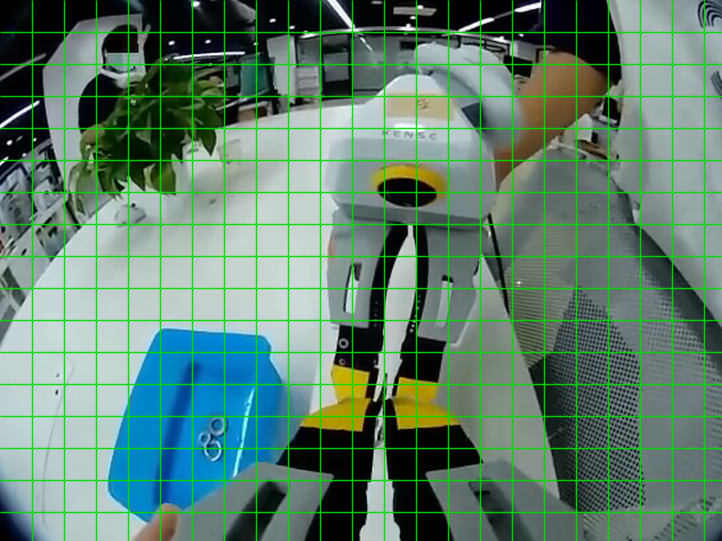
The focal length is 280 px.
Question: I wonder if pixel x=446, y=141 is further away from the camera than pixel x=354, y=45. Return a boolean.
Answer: False

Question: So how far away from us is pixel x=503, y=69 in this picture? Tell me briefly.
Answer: Close to 85mm.

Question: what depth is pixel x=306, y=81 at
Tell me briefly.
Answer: Looks like 5182mm.

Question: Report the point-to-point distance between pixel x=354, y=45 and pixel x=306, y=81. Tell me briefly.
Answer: Looks like 1345mm.

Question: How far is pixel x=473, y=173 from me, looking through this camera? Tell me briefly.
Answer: Approximately 91mm.

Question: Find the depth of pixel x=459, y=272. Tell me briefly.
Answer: Roughly 139mm.

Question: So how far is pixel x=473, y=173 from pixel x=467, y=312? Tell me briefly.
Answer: 73mm or so.

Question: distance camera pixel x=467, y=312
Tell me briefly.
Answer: About 134mm from the camera.

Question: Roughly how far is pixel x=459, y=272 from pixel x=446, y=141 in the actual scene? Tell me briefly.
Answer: roughly 74mm

